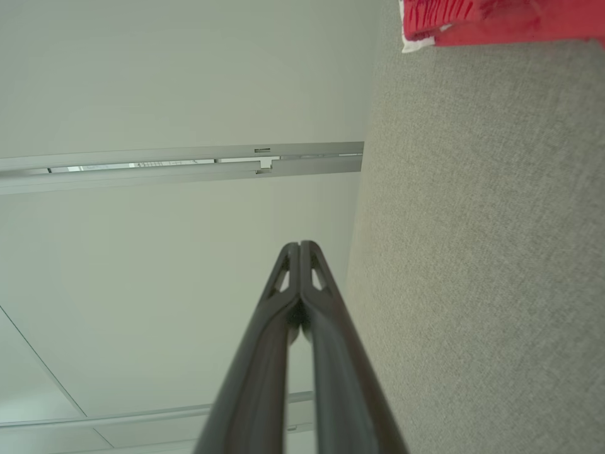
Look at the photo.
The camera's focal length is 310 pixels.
(1) Can you tell how far the garment located at column 518, row 18 is from the camera?
Solution: 0.126m
(2) Is it more than 0.2m from the camera to the spot at column 578, row 224?
Solution: No
(3) Estimate the distance from the camera to the spot at column 437, row 298.
Solution: 0.234m
